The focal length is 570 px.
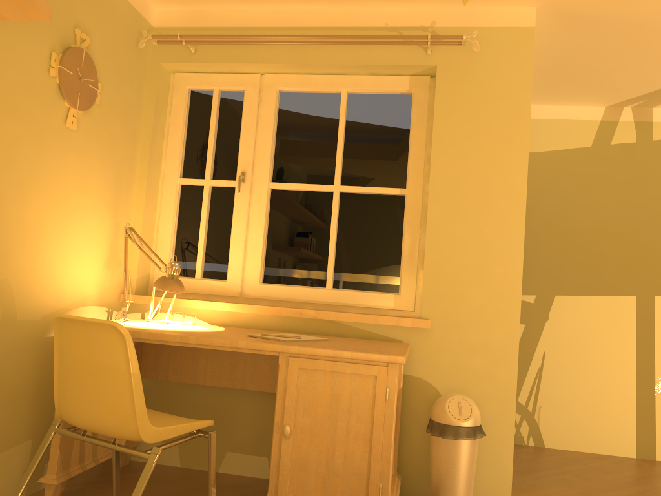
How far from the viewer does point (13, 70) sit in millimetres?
2122

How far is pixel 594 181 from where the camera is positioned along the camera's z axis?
4.02 meters

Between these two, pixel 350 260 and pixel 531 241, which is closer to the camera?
pixel 350 260

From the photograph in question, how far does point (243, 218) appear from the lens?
10.1 ft

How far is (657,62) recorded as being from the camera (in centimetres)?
331

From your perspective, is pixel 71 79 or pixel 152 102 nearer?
pixel 71 79

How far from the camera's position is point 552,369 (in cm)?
395

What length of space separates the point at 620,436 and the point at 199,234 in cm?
306

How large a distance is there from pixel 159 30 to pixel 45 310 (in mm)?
1646

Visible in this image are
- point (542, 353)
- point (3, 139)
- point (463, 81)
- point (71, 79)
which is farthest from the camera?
point (542, 353)

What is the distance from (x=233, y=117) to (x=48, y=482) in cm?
197

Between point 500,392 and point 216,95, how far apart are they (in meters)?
2.15

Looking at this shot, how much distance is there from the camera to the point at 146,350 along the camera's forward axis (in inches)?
114

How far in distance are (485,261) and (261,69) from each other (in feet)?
5.10

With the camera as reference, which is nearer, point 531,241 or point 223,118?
point 223,118

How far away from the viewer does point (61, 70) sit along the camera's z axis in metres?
2.36

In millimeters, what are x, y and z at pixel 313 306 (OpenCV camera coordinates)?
(-90, 306, 2995)

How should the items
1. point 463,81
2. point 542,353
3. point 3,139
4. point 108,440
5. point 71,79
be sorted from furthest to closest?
1. point 542,353
2. point 463,81
3. point 108,440
4. point 71,79
5. point 3,139

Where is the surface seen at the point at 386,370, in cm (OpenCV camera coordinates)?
(21, 44, 208)

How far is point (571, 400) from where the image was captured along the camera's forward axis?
3.91 metres

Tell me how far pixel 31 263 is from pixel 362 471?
1523 mm

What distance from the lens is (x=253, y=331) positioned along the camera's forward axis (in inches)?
106

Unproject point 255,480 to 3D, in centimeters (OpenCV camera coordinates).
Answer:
(-36, 112, 277)
